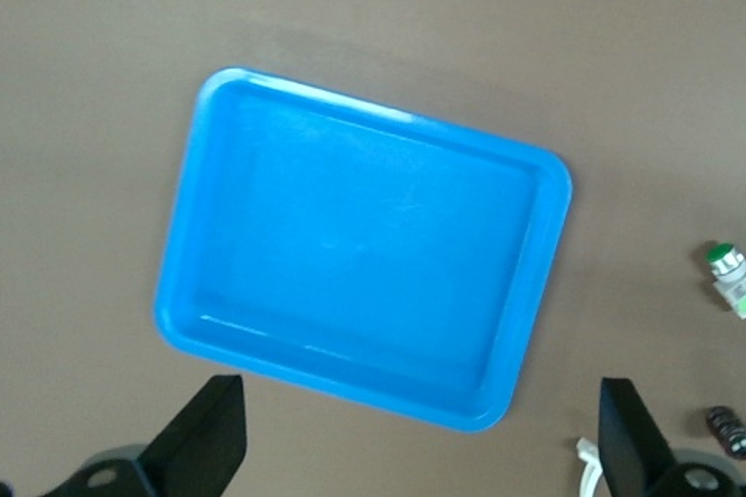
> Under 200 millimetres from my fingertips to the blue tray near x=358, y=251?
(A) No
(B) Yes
A
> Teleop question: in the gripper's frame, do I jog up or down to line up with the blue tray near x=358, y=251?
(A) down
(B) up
A
